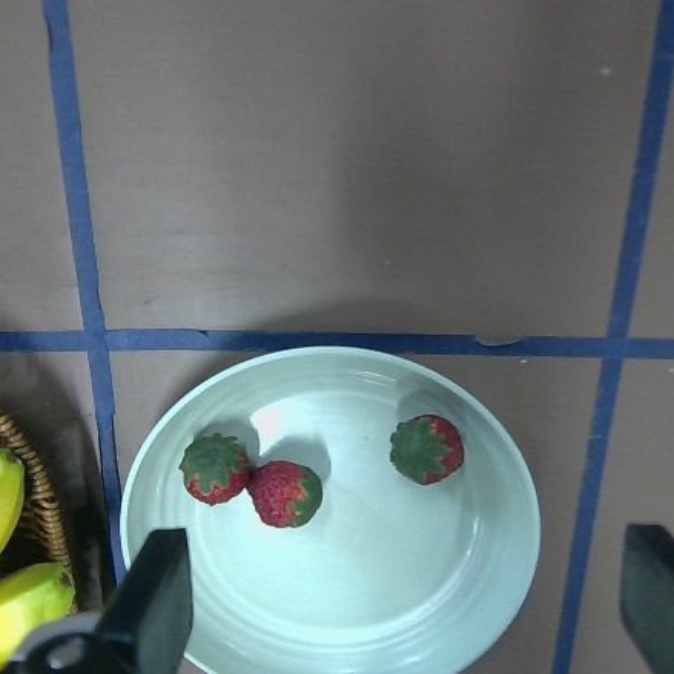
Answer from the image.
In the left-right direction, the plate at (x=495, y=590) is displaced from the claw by 5.5 centimeters right.
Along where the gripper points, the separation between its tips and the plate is 17.8 centimeters.
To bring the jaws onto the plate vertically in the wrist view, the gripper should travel 11.1 centimeters down.
